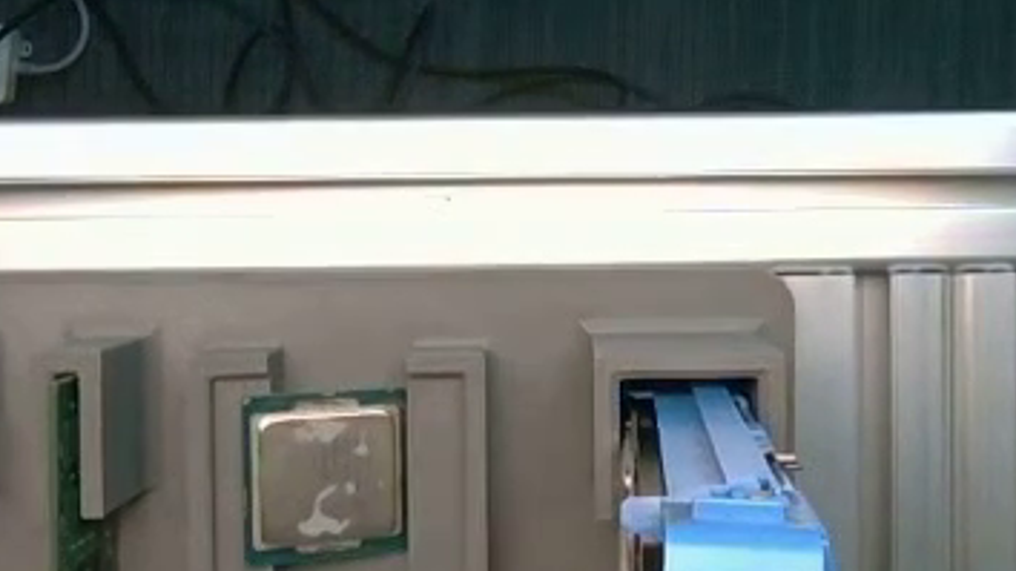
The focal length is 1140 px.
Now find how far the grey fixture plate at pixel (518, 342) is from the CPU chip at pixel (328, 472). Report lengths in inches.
2.0 in
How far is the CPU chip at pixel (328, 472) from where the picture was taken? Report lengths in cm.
25.1 cm
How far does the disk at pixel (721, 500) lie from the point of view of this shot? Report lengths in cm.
13.8 cm
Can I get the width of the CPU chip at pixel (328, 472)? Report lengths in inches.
1.3 in
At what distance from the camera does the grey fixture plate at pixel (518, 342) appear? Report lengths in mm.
260 mm
